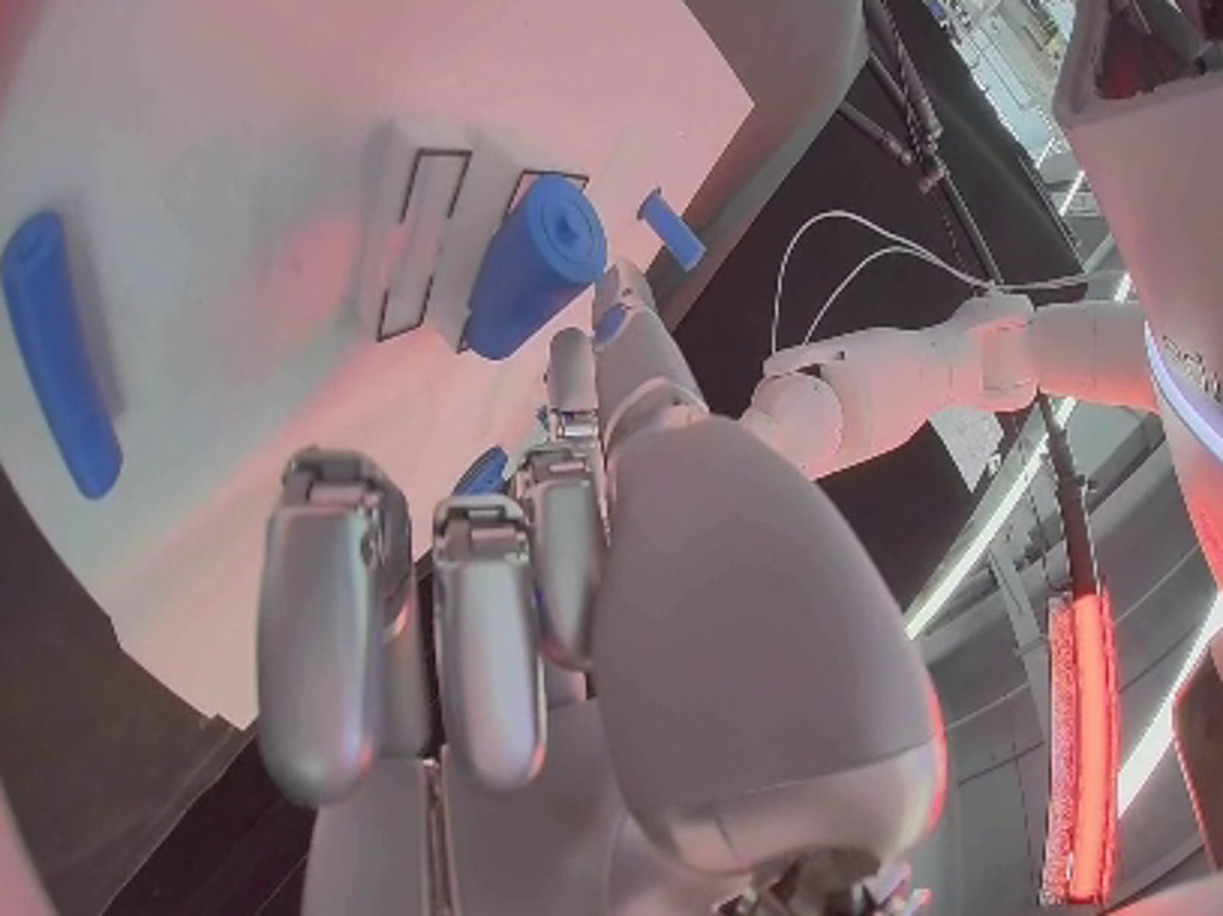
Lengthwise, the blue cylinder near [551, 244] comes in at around 6.1cm.
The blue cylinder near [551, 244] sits 11.7cm from the camera.
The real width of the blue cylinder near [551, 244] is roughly 3.0cm.
